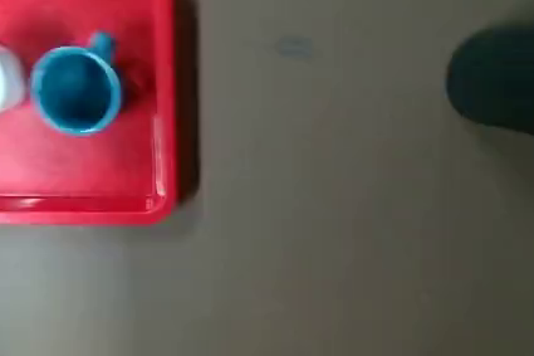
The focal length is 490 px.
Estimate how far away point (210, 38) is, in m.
0.481
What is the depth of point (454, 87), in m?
0.487
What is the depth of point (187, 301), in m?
0.568
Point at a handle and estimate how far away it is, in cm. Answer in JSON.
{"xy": [102, 43], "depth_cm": 43.2}
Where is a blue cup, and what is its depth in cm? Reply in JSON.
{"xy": [77, 92], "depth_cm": 48.2}
